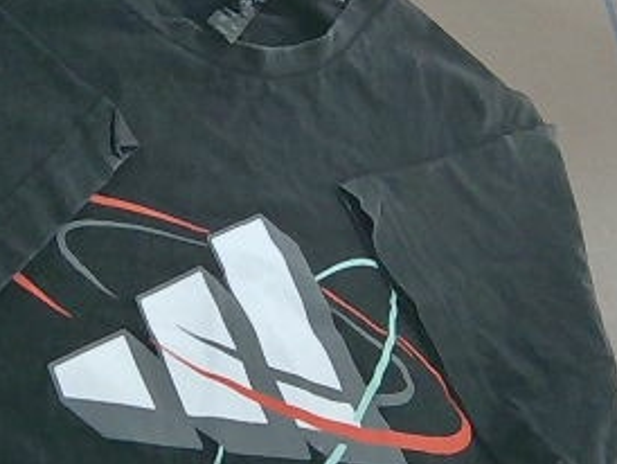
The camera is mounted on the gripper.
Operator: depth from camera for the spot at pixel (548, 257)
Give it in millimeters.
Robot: 591 millimeters
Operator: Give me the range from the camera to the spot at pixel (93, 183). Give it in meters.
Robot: 0.422 meters
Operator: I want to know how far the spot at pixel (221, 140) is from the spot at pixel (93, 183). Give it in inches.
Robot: 3.2 inches
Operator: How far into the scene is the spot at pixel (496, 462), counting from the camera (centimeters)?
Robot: 50.8 centimeters
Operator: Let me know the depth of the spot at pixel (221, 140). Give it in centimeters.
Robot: 48.2 centimeters
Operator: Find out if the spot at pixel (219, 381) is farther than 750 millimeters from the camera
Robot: No
